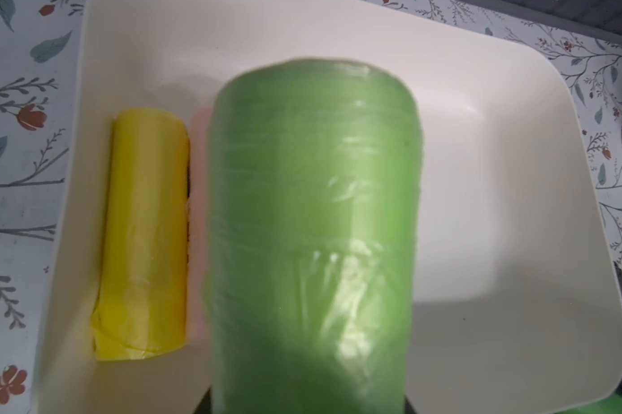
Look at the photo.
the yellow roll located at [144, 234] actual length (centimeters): 12.7
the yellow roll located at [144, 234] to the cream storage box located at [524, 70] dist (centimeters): 32.7
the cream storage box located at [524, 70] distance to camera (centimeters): 26.8
